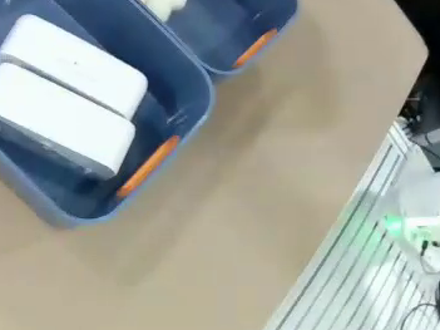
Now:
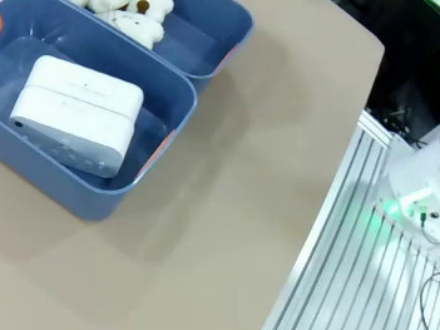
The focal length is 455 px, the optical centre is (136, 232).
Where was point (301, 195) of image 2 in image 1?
[307, 218]
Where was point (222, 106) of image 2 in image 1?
[240, 97]
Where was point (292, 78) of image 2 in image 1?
[325, 73]
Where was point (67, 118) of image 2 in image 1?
[45, 108]
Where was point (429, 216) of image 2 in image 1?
[431, 244]
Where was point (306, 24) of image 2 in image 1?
[352, 9]
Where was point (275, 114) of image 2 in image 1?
[298, 116]
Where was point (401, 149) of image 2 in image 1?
[419, 165]
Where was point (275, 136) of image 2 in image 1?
[293, 142]
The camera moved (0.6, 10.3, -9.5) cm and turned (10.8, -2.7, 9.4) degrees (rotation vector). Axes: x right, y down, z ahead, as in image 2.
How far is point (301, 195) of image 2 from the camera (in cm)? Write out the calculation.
In image 1: (307, 218)
Lens distortion: too large to triangulate
Depth ≈ 63.3 cm
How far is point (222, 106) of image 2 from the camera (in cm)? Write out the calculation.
In image 1: (240, 97)
Lens distortion: too large to triangulate
Depth ≈ 65.2 cm
